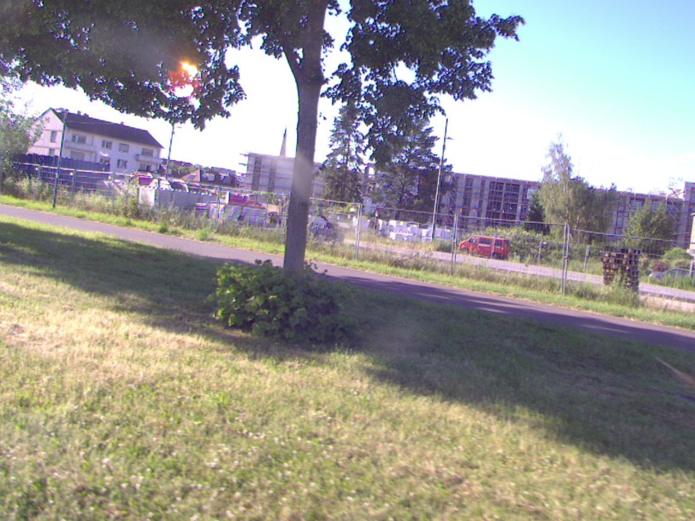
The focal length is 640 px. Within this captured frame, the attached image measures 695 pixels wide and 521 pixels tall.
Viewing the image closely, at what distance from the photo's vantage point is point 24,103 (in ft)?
127

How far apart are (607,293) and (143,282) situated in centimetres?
1126

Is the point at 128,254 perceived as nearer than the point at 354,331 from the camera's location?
No

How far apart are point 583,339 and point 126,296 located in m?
6.77

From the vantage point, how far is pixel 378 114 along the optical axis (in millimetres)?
9858

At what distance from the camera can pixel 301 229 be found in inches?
327

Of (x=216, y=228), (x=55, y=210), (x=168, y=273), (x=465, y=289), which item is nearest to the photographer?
(x=168, y=273)

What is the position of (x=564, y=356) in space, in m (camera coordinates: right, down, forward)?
(2.95, 1.26, 8.42)

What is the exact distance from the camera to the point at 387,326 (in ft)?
30.3

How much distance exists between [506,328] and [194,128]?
581 centimetres

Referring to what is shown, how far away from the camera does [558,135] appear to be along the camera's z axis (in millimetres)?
64575

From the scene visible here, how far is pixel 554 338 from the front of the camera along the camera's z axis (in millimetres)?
9749

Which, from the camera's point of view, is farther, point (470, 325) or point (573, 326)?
point (573, 326)

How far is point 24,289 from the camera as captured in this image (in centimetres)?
891

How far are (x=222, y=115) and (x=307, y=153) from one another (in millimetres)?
2281

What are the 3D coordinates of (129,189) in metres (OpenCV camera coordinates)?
(-9.29, -2.99, 28.93)

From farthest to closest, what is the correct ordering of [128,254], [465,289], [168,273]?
[465,289] > [128,254] > [168,273]

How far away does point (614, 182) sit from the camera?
2457 inches

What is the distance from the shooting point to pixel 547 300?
50.2 feet

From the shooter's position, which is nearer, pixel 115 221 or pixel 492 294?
pixel 492 294

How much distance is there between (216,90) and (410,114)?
2.90 metres

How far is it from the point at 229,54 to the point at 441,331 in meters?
5.01

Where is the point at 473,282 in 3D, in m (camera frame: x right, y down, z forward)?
(3.53, 0.59, 17.47)
